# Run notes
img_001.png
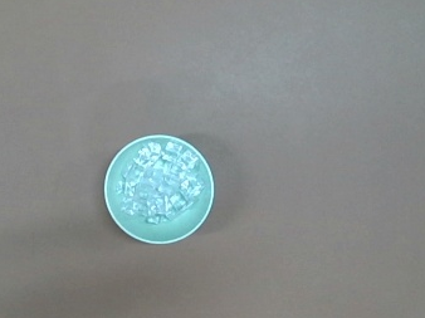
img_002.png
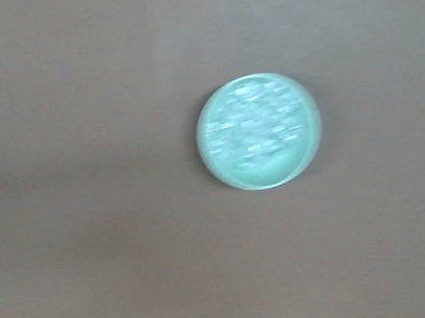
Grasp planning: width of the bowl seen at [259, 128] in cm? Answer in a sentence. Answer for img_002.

I'd estimate 14.5 cm.

